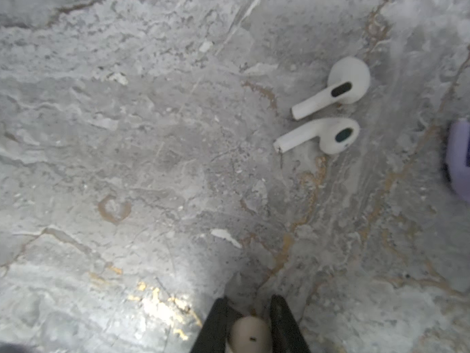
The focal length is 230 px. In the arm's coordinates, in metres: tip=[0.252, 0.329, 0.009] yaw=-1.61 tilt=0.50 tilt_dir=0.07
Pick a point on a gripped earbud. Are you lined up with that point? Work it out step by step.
Gripped earbud: at (250, 340)
Where the gripper would land: (246, 310)
Offset right in the image ≈ 0.002 m
Offset up in the image ≈ -0.007 m
Image right, in the arm's axes = (cos(yaw), sin(yaw)) = (cos(-1.61), sin(-1.61)) = (-0.039, -0.999)
Image up, in the arm's axes = (-sin(yaw), cos(yaw)) = (0.999, -0.039)
Move = offset right · image right + offset up · image up = 0.002 · (-0.039, -0.999) + (-0.007) · (0.999, -0.039) = (-0.007, -0.002) m
New position = tip + move = (0.252, 0.329) + (-0.007, -0.002) = (0.245, 0.327) m
Length of the move = √((-0.007)² + (-0.002)²) = 0.007 m
Lined up (within 0.02 m)? 0.007 < 0.02, so yes
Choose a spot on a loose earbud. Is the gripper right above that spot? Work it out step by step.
Loose earbud: at (333, 88)
Where the gripper would land: (246, 310)
Offset right in the image ≈ 0.034 m
Offset up in the image ≈ 0.082 m
Image right, in the arm's axes = (cos(yaw), sin(yaw)) = (cos(-1.61), sin(-1.61)) = (-0.039, -0.999)
Image up, in the arm's axes = (-sin(yaw), cos(yaw)) = (0.999, -0.039)
Move = offset right · image right + offset up · image up = 0.034 · (-0.039, -0.999) + 0.082 · (0.999, -0.039) = (0.081, -0.037) m
New position = tip + move = (0.252, 0.329) + (0.081, -0.037) = (0.333, 0.292) m
Length of the move = √(0.081² + (-0.037)²) = 0.089 m
Lined up (within 0.02 m)? 0.089 ≥ 0.02, so no
